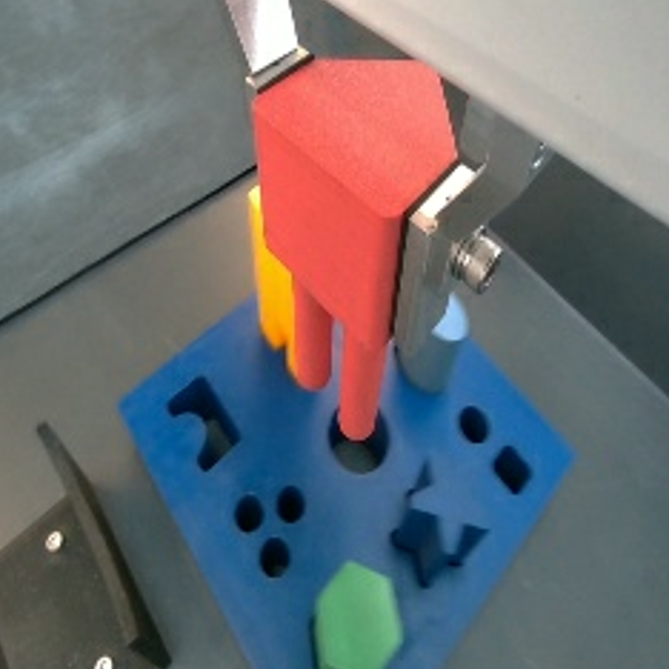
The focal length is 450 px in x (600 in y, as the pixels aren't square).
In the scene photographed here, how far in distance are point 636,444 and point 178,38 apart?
0.51 metres

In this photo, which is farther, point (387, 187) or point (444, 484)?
point (444, 484)

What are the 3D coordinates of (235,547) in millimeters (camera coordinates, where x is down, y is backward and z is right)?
(97, -267, -60)

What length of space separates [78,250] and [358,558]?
0.33 metres

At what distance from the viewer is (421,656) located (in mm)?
248

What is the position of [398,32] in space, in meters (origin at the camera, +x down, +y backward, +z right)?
(-0.041, -0.080, 0.012)

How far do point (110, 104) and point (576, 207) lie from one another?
17.33 inches

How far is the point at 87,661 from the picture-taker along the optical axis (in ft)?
0.89

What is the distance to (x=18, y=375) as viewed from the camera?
0.36 m

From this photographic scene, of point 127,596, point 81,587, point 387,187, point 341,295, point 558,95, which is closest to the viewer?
point 558,95

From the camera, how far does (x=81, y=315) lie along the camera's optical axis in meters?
0.39

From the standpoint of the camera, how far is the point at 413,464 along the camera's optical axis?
0.982ft

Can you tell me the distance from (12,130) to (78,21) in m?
0.10

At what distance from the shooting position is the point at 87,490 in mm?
291

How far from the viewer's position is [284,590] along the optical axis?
25.9 centimetres

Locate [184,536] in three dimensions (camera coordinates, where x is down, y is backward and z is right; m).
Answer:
(0.092, -0.268, -0.091)

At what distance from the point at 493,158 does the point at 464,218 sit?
15 mm

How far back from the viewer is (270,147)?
12.8 centimetres

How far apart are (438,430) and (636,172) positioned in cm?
26.0

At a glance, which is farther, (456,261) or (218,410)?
(218,410)

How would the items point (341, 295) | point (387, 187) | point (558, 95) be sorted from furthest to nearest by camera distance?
1. point (341, 295)
2. point (387, 187)
3. point (558, 95)

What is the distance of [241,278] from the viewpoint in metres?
0.42
